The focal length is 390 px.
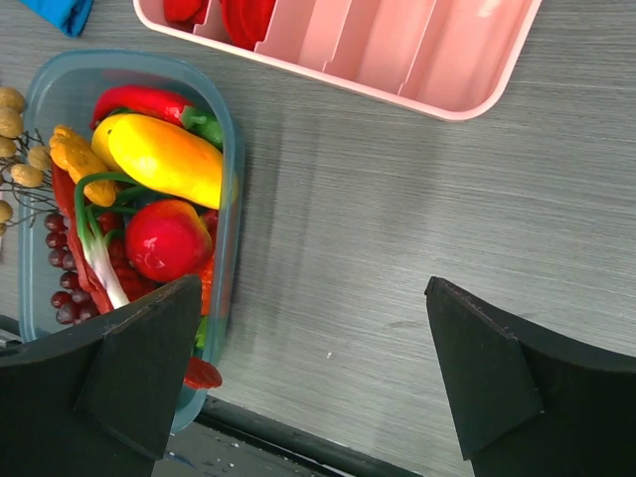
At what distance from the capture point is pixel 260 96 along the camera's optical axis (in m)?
0.387

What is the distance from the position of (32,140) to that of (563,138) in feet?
1.611

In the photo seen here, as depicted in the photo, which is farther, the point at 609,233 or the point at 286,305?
the point at 286,305

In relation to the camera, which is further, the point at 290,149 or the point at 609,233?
the point at 290,149

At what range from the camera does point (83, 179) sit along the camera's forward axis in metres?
0.319

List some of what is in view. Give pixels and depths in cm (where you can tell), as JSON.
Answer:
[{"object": "tray", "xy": [397, 51], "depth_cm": 33.7}, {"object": "tub", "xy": [231, 249]}]

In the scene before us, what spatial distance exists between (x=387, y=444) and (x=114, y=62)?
1.484ft

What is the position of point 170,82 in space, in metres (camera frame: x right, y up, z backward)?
(-0.132, 0.138, -0.343)

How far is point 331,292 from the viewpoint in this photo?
1.276 feet

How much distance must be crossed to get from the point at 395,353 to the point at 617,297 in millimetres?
191

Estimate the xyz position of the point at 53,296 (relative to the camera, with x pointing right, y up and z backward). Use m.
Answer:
(-0.301, -0.066, -0.435)

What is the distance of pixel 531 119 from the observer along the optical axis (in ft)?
1.032

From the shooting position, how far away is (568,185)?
0.312 metres

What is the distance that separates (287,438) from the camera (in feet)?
1.422

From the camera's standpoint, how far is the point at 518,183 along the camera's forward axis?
1.061ft

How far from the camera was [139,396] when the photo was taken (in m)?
0.099

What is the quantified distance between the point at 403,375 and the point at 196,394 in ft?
0.660
